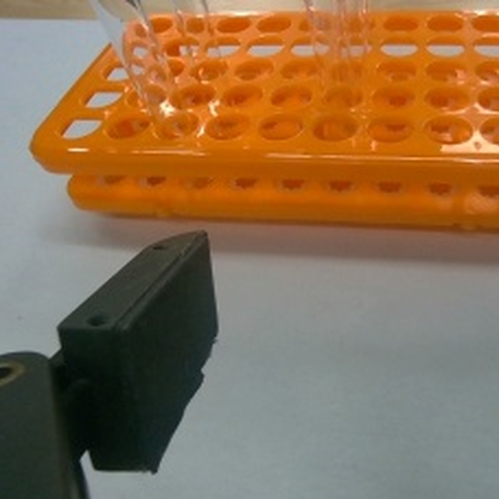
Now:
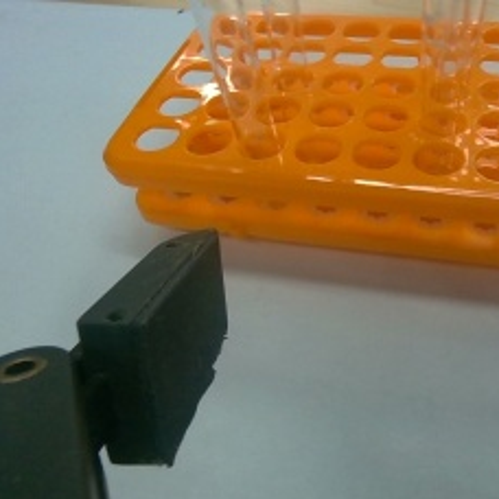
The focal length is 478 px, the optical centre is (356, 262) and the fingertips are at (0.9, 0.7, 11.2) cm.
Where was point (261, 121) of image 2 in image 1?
[176, 107]
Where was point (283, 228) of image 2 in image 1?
[205, 204]
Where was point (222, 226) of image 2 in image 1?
[148, 207]
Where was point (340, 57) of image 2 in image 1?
[253, 50]
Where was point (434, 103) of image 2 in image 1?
[333, 82]
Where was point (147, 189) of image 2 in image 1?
[78, 175]
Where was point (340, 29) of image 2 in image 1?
[254, 26]
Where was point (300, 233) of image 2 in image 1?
[222, 207]
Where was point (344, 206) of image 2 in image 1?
[257, 177]
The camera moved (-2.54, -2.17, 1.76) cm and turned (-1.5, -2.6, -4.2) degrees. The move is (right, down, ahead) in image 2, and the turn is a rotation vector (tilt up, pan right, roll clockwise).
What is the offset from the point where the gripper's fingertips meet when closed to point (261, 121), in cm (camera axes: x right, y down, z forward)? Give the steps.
Match in image 1: (176, 107)
Lens distortion: small
Corrected for the turn = (176, 107) rotated by (1.5, 2.6, 4.2) degrees = (211, 84)
Disparity in x = 211 - 261 = -50 px
Pixels from centre = 211 - 356 = -145 px
Depth = (focal length · move right - pixels from centre · move ahead) / disparity = (478 · (-2.54) - (-145) · 1.76) / (-50) = (-1214.12 - (-255.2)) / (-50) = -958.92 / (-50) = 19.2 cm
Right of the camera = (x - centre x) · depth / focal length = (261 - 356) · 19.2 / 478 = -3.8 cm
Down from the camera = (y - centre y) · depth / focal length = (121 - 262) · 19.2 / 478 = -5.7 cm
Offset = (right, down, depth) - fingertips = (-3.8, -5.7, 19.2) - (0.9, 0.7, 11.2) = (-4.7, -6.4, 8.0) cm
Is that point where the fingertips would close? no
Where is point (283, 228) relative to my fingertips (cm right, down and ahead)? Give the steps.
Match in image 1: (205, 204)
Lens distortion: small
Corrected for the turn = (205, 204) rotated by (1.5, 2.6, 4.2) degrees = (233, 182)
Disparity in x = 233 - 283 = -50 px
Pixels from centre = 233 - 356 = -123 px
Depth = (focal length · move right - pixels from centre · move ahead) / disparity = (478 · (-2.54) - (-123) · 1.76) / (-50) = (-1214.12 - (-216.48)) / (-50) = -997.64 / (-50) = 20.0 cm
Right of the camera = (x - centre x) · depth / focal length = (283 - 356) · 20.0 / 478 = -3.1 cm
Down from the camera = (y - centre y) · depth / focal length = (228 - 262) · 20.0 / 478 = -1.4 cm
Offset = (right, down, depth) - fingertips = (-3.1, -1.4, 20.0) - (0.9, 0.7, 11.2) = (-4.0, -2.1, 8.8) cm
Is that point where the fingertips would close? no
